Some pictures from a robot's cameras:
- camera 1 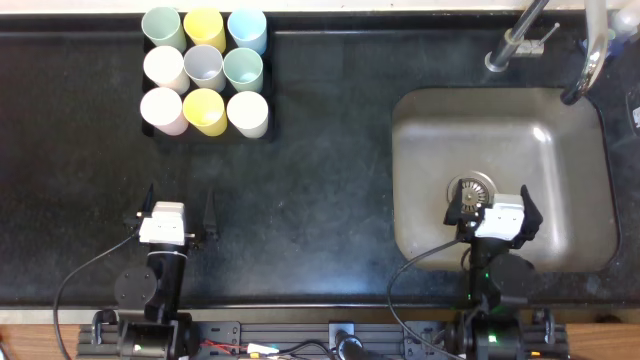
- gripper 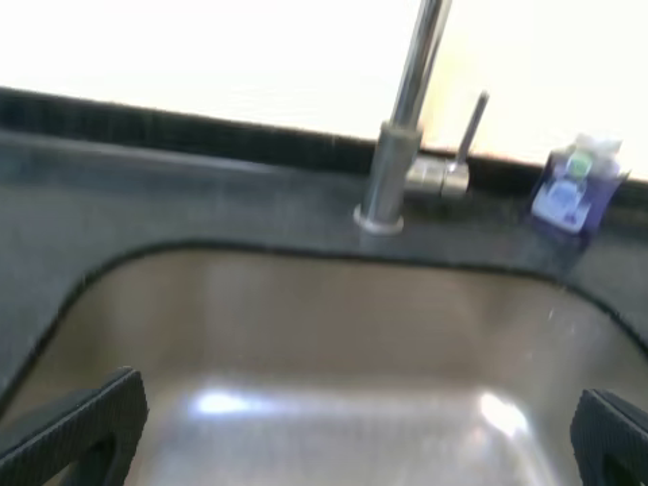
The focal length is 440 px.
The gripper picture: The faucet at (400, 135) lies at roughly 36.6 cm from the camera.
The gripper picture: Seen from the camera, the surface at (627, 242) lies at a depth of 47.1 cm.
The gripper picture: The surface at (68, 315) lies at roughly 28.1 cm from the camera.
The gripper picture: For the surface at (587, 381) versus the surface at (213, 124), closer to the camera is the surface at (587, 381).
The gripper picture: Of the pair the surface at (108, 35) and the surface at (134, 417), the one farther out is the surface at (108, 35).
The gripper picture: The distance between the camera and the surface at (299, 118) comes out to 46.3 cm.
